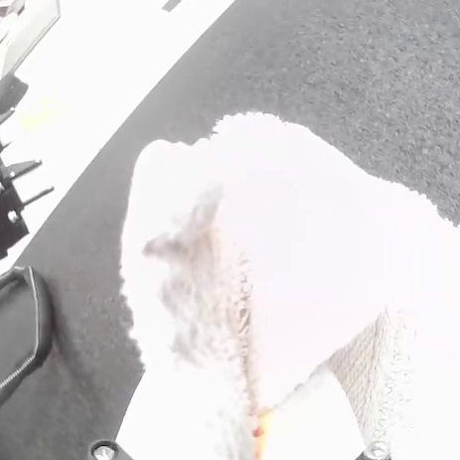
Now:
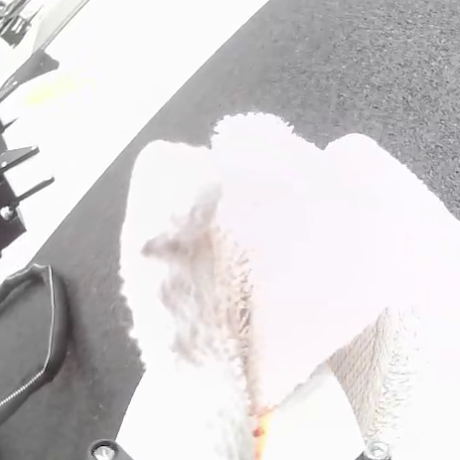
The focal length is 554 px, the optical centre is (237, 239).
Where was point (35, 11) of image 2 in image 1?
[1, 37]
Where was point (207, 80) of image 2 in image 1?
[165, 92]
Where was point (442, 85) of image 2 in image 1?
[369, 79]
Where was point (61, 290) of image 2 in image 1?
[42, 288]
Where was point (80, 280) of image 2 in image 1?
[59, 277]
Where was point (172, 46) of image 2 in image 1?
[133, 63]
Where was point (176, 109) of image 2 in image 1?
[139, 119]
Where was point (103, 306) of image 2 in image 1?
[81, 297]
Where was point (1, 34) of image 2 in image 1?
out of view
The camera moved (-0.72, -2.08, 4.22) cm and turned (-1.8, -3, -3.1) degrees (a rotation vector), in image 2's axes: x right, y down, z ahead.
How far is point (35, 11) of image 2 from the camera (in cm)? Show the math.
In image 1: (1, 37)
Lens distortion: too large to triangulate
Estimated depth ≈ 160.4 cm
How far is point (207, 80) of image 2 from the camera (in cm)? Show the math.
In image 1: (165, 92)
Lens distortion: too large to triangulate
Estimated depth ≈ 42.5 cm
